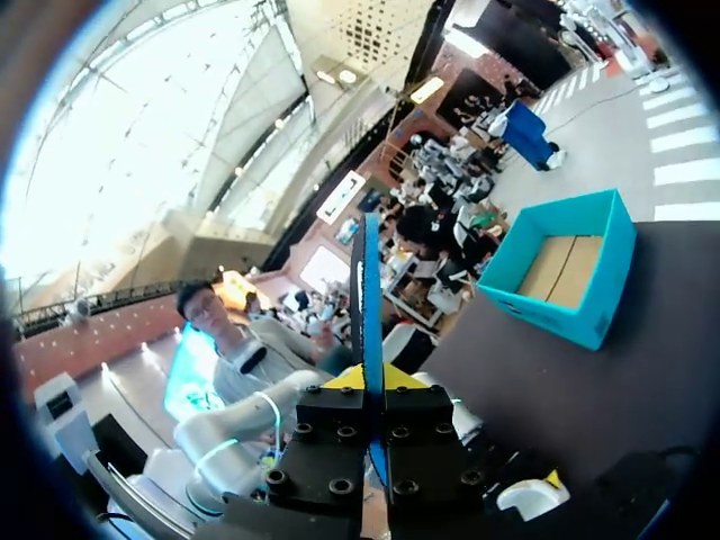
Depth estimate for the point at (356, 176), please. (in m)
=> 6.91
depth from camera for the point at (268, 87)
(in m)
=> 3.47
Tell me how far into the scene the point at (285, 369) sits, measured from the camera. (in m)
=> 0.85
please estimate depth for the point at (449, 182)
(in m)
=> 4.38
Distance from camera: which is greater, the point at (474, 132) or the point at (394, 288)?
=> point at (474, 132)
